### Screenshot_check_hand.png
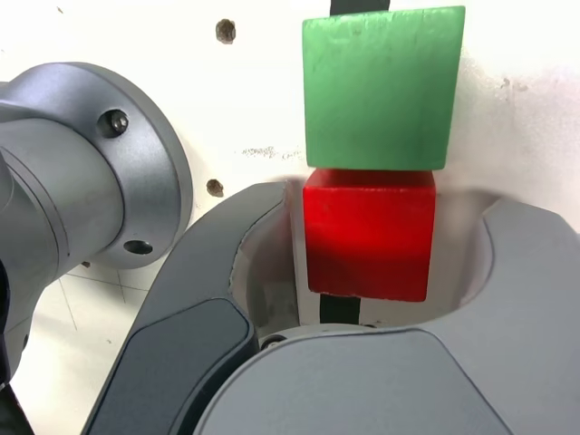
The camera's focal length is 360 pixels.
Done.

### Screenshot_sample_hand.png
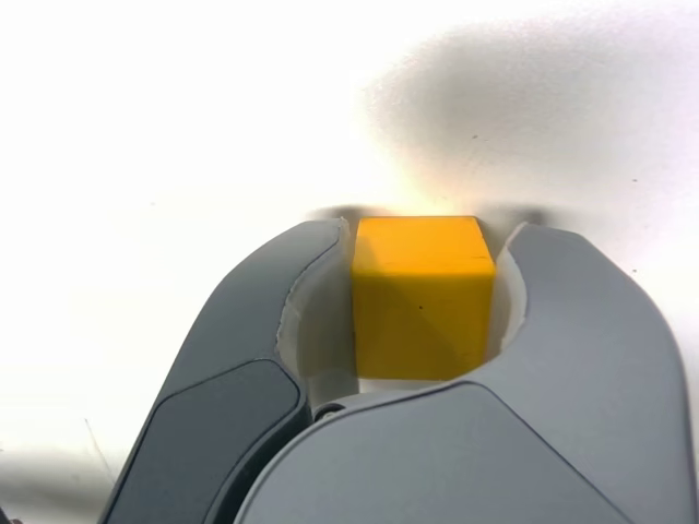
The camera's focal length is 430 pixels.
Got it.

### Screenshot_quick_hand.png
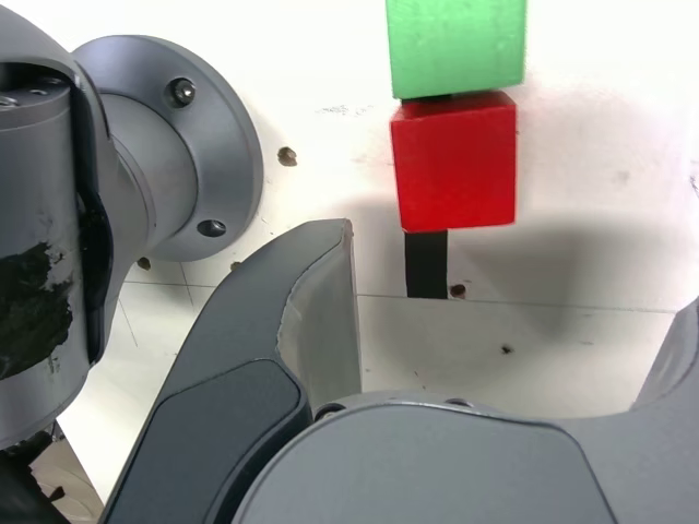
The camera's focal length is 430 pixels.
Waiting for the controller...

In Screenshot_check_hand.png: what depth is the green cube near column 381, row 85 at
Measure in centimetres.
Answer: 9.2 cm
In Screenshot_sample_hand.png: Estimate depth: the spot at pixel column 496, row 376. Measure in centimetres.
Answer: 6.4 cm
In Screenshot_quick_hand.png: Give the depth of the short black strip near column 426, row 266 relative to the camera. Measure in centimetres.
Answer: 20.7 cm
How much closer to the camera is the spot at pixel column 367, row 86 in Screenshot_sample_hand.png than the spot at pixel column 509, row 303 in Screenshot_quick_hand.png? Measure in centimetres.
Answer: 7.2 cm
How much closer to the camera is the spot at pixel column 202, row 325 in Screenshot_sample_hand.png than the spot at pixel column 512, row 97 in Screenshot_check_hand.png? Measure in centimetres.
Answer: 3.4 cm
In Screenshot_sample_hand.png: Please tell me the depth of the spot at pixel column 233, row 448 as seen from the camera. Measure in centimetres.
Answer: 6.3 cm
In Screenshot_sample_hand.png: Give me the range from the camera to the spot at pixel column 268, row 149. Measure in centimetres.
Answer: 14.8 cm
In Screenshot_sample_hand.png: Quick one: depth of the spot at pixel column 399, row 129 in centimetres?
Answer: 13.9 cm
